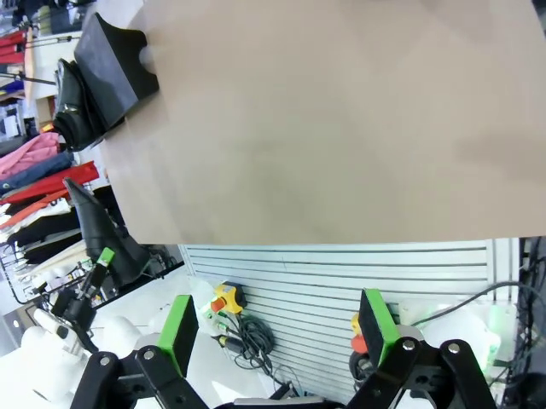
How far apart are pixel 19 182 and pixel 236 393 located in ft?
5.630

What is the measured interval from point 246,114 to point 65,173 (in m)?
1.787

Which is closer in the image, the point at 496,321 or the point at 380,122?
the point at 380,122

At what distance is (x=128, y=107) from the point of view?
61.9 centimetres

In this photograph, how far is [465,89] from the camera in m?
0.269

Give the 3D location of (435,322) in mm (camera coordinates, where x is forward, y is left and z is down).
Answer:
(497, -302, 210)

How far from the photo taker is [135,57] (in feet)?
1.899

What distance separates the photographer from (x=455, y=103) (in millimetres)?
282

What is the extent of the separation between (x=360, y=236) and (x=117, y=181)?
85.7 cm

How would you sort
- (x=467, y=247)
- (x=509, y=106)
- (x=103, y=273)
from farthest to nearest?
(x=103, y=273)
(x=467, y=247)
(x=509, y=106)

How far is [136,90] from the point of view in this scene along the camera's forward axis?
0.578m

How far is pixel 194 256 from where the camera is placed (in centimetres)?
106.6

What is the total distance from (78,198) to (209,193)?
0.289 metres

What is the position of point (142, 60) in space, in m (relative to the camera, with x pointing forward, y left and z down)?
(0.605, 0.295, -0.340)

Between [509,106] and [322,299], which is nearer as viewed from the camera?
[509,106]

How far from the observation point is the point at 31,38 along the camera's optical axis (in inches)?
87.86

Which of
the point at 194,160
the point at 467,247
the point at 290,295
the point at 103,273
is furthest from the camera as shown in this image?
the point at 290,295

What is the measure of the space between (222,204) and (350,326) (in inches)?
16.50

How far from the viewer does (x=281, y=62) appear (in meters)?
0.406

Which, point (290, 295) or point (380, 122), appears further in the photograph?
point (290, 295)

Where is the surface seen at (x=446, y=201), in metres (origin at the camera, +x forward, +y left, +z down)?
(0.329, -0.205, -0.010)

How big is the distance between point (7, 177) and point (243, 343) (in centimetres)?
171.0

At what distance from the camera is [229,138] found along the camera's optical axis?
53.2cm
